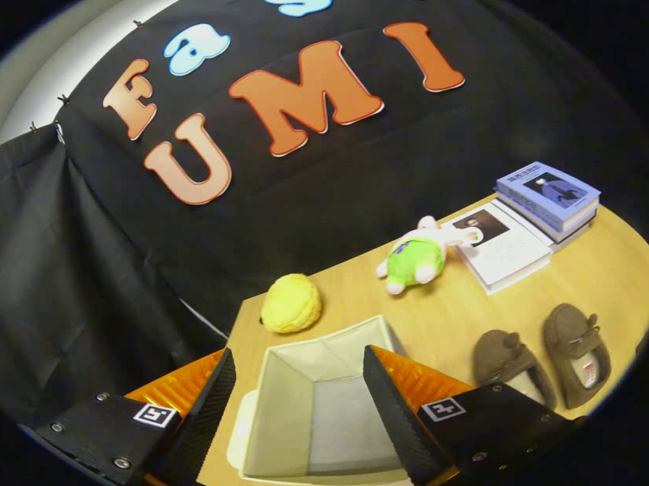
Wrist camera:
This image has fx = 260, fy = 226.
Input: In a horizontally flipped print of this photo, which half, left or right, should you tell a friend to check for the white booklet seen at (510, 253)?
Output: Left
Input: Rebuilding this photo as paper cutout layers, should the white booklet be placed in front of the yellow ball?
Output: Yes
Input: Scanning the picture right to left like Arabic text, which would you reach first, the yellow ball or the brown fuzzy shoe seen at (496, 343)?
Output: The brown fuzzy shoe
Input: Two claims: the yellow ball is to the left of the brown fuzzy shoe, or the yellow ball is to the right of the brown fuzzy shoe, from the camera's view. Which direction appears in the true claim: right or left?
Output: Left
Input: Dragging both straight at the camera, does the yellow ball reach it before the brown fuzzy shoe?
Output: No
Input: If someone blew on the white booklet from the side facing the middle of the photo, which way would it drift in the image, right or left?
Output: Right
